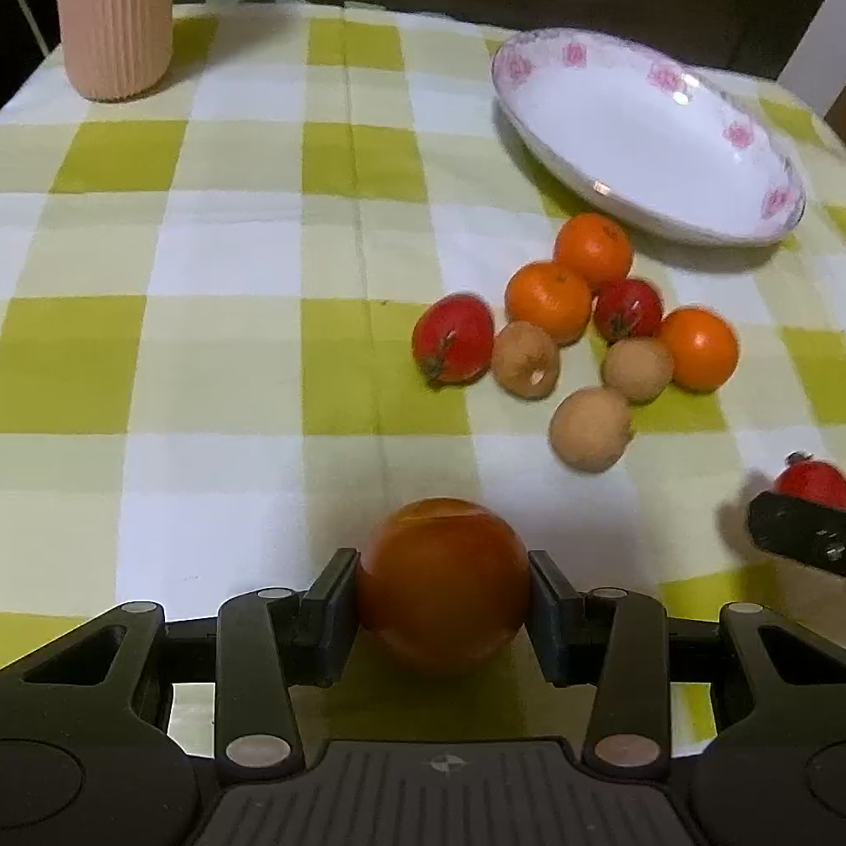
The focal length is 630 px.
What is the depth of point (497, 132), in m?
0.303
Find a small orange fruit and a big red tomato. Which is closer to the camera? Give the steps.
Small orange fruit: pixel (548, 295), depth ≈ 22.3 cm
Big red tomato: pixel (441, 582), depth ≈ 12.7 cm
Depths: 12.7 < 22.3
Closer: big red tomato
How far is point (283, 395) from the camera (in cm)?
20.0
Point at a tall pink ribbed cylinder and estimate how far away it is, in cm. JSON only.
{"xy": [105, 19], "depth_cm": 20.9}
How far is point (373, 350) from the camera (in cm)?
21.7
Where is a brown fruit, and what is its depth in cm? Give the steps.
Pixel: (524, 363)
Endpoints: (519, 397), (532, 324)
Span in pixels = √((532 - 519)² + (397 - 324)²) = 74 px
True span ≈ 2.5 cm
Distance from the camera = focal length × true span / span in pixels = 630 × 2.5 / 74 = 21.3 cm
